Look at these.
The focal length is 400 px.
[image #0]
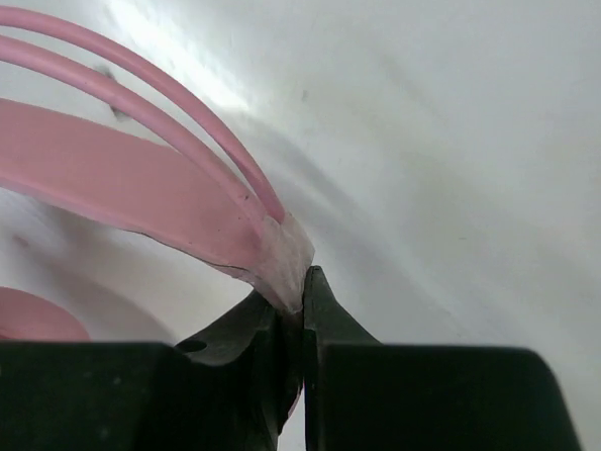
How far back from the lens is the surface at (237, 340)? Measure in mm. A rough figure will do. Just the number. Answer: 77
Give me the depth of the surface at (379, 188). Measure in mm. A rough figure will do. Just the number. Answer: 253
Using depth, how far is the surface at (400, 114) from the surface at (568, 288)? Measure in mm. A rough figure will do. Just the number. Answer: 163
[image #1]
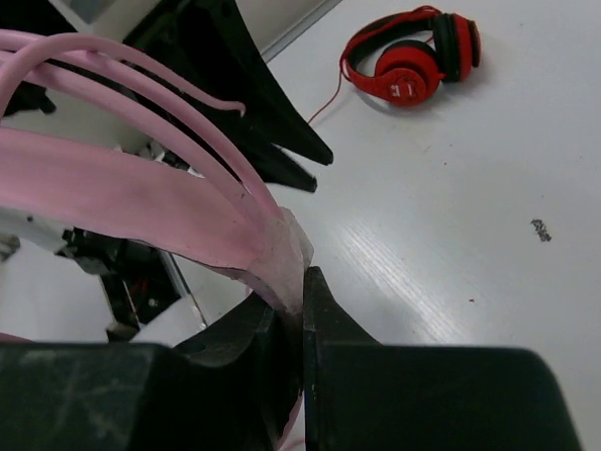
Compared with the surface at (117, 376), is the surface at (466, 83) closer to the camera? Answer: no
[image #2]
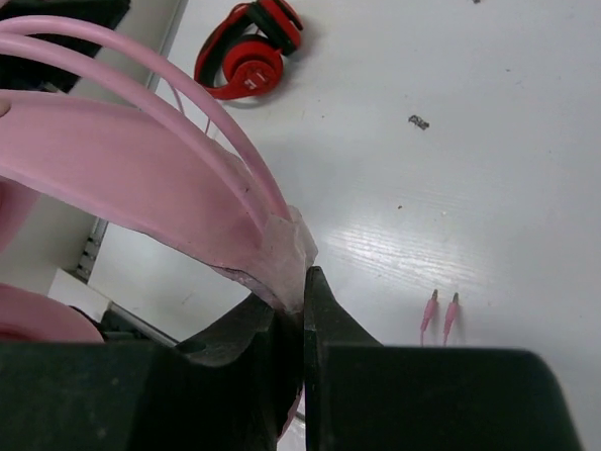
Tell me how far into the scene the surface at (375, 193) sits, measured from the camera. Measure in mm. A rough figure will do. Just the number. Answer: 495
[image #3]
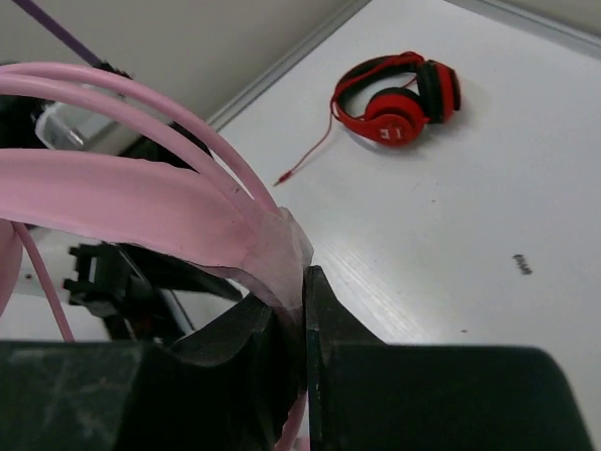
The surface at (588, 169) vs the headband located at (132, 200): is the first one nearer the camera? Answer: no
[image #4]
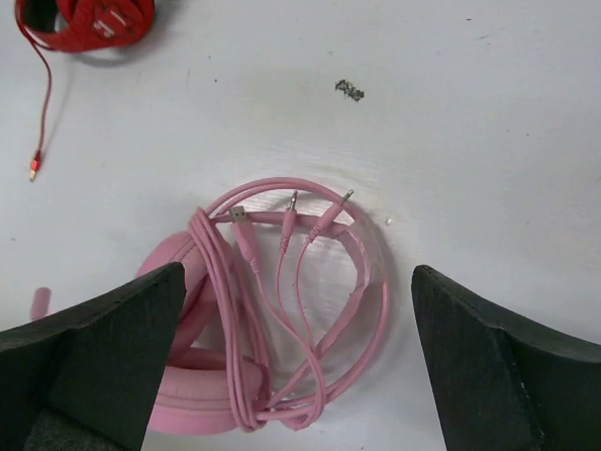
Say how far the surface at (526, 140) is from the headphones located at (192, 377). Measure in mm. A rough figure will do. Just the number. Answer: 299
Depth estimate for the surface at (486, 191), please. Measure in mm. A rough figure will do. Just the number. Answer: 301
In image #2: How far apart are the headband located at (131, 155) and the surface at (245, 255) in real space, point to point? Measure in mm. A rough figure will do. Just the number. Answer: 42
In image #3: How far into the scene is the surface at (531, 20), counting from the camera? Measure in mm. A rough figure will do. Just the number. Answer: 626
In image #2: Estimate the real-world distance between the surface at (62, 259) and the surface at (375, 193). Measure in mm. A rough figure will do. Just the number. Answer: 669
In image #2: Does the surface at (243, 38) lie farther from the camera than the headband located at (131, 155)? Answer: yes
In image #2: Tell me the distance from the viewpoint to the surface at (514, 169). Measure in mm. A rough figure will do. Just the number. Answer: 416
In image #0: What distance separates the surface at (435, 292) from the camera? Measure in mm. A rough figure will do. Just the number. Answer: 261
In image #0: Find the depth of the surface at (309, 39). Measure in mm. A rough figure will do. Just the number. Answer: 241
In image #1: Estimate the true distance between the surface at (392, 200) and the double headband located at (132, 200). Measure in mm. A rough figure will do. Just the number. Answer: 447
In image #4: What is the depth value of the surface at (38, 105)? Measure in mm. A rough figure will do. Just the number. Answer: 481
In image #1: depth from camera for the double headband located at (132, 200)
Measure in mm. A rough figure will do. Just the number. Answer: 98
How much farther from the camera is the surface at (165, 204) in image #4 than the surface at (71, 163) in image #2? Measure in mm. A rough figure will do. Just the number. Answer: 300
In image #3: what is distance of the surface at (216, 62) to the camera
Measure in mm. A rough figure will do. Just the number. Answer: 771
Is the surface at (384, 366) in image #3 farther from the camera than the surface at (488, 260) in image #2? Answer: no
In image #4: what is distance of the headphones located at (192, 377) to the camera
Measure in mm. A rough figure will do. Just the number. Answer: 270
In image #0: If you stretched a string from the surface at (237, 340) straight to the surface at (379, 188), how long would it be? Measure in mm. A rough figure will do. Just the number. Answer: 192
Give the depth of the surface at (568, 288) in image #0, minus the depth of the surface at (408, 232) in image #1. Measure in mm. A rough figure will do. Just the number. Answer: -227
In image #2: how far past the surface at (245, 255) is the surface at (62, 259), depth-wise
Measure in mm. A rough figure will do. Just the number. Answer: 709
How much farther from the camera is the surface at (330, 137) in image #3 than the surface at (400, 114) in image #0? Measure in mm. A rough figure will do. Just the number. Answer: 419
